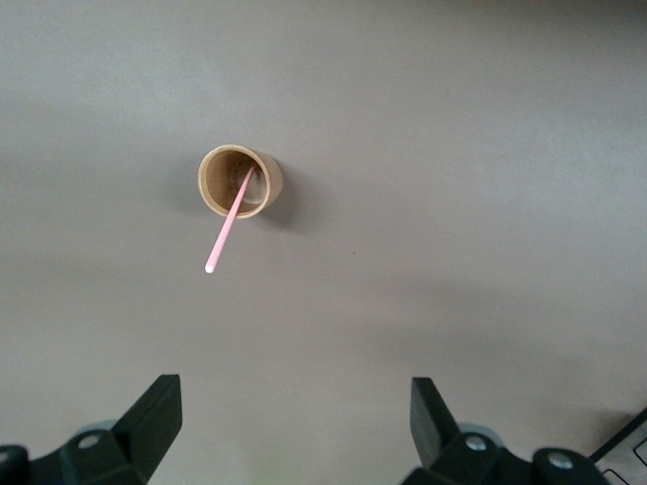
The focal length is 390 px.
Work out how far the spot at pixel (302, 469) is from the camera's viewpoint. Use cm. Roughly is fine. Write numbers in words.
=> Sixty-five centimetres.
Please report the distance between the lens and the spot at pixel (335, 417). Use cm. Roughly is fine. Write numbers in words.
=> Sixty-three centimetres.
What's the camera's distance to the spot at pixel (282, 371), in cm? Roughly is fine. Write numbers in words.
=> Sixty-two centimetres.
